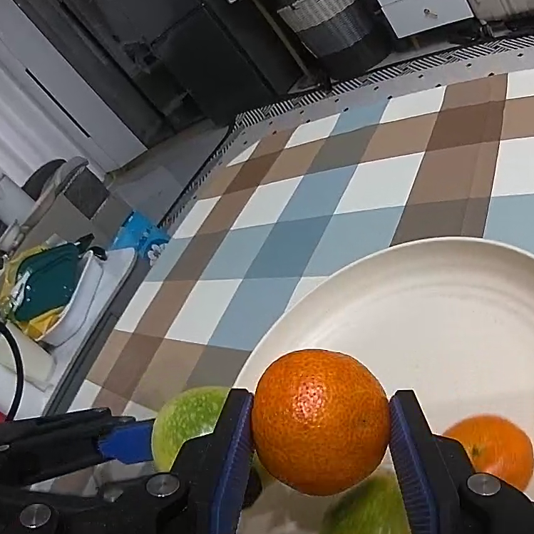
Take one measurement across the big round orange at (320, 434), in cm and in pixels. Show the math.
Physical span ≈ 3.9 cm
Edge pixels: (320, 349), (320, 495)
Span in the image = 495 - 349 = 146 px
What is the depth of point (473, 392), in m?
0.191
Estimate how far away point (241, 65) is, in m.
1.891
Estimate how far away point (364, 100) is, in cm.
153.5
